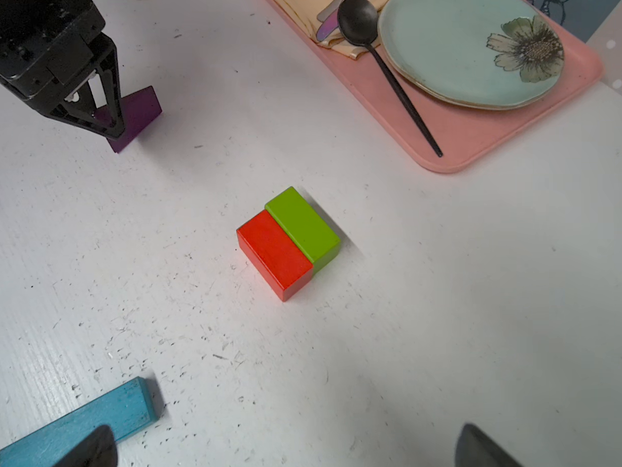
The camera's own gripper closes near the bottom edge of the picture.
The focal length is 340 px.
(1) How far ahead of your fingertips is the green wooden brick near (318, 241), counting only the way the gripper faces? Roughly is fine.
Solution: ~7 in
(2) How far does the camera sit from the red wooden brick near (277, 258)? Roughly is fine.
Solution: ~10 in
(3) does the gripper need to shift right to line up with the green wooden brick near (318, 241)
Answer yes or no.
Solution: yes
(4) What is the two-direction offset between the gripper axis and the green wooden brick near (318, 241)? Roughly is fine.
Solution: right by 1 in; down by 1 in
